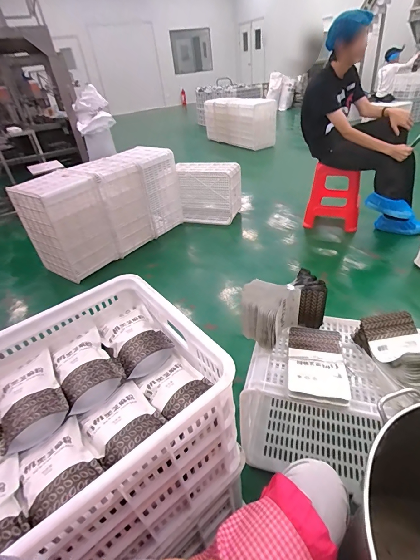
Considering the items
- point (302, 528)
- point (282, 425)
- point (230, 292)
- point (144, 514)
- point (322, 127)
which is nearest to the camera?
point (302, 528)

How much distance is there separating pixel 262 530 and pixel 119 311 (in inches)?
20.74

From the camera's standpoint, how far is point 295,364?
0.773 m

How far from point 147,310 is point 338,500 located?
1.740ft

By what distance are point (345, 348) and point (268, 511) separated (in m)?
0.491

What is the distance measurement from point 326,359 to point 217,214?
2268 mm

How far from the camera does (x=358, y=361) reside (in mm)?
818

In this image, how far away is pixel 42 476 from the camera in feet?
1.527

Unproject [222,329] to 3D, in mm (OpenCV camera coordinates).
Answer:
(65, 255, 1557)

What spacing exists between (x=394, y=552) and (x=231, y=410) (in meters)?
0.601

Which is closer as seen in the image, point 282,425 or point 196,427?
point 196,427

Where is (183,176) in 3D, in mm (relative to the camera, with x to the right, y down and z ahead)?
(-253, -972, 2817)

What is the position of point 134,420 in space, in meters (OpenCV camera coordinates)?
(-0.129, 0.238, 0.510)

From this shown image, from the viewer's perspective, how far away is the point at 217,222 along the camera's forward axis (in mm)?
2757

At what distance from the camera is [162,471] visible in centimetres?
49.6

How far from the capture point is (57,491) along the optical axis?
1.435ft

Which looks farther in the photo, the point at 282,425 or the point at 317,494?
the point at 282,425

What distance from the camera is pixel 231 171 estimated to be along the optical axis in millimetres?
2540

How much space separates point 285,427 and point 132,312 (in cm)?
72.8

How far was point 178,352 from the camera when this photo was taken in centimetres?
65.0

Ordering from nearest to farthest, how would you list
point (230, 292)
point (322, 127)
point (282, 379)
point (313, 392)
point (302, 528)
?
point (302, 528) → point (313, 392) → point (282, 379) → point (230, 292) → point (322, 127)

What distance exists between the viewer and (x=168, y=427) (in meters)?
0.430
